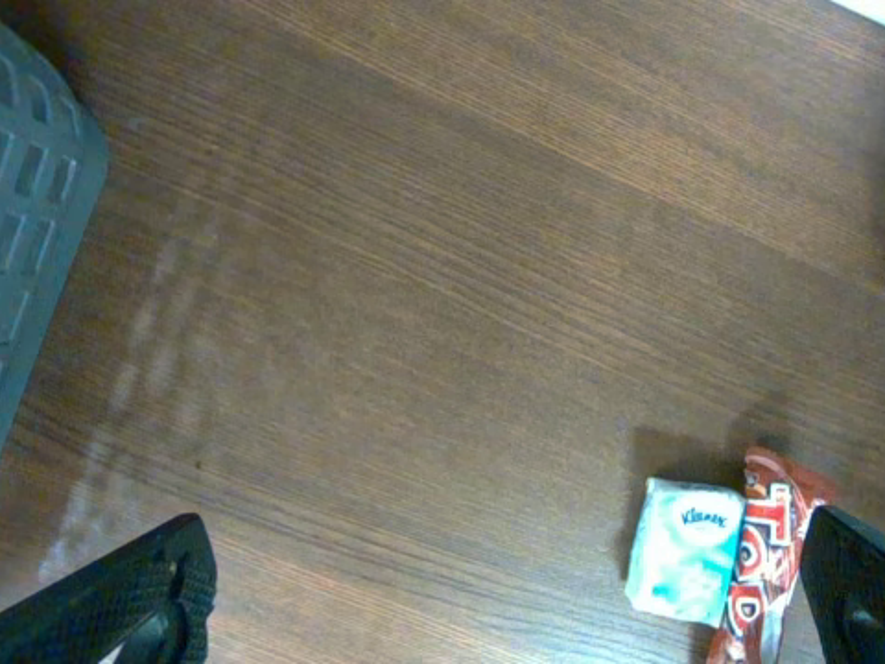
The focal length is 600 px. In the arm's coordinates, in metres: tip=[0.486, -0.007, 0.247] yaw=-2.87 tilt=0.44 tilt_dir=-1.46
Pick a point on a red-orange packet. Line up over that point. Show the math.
Red-orange packet: at (788, 489)
Where the gripper would land: (477, 382)
Offset right in the picture ≈ 0.174 m
Offset up in the picture ≈ -0.057 m
Picture right, in the arm's axes = (cos(yaw), sin(yaw)) = (cos(-2.87), sin(-2.87)) = (-0.963, -0.268)
Picture up, in the arm's axes = (-sin(yaw), cos(yaw)) = (0.268, -0.963)
Move = offset right × picture right + offset up × picture up = 0.174 × (-0.963, -0.268) + (-0.057) × (0.268, -0.963) = (-0.183, 0.008) m
Target = tip + move = (0.486, -0.007) + (-0.183, 0.008) = (0.303, 0.001) m
Distance to move = √((-0.183)² + 0.008²) = 0.183 m
Lined up already (within 0.02 m)? 0.183 ≥ 0.02, so no
